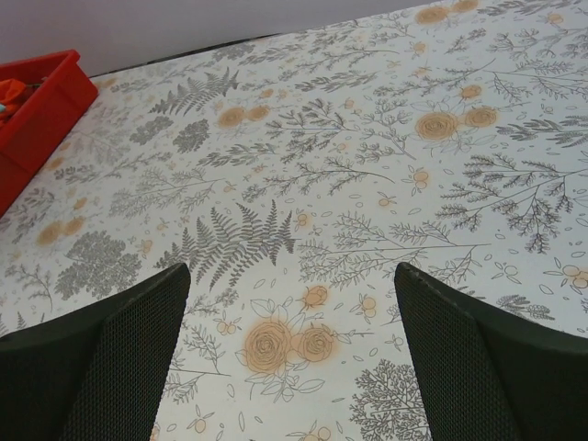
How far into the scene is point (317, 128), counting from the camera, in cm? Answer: 41.4
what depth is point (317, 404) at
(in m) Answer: 0.256
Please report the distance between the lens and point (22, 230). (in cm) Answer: 50.2
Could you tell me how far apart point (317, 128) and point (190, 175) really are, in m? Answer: 0.165
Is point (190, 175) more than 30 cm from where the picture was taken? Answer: yes
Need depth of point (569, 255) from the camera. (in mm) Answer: 253
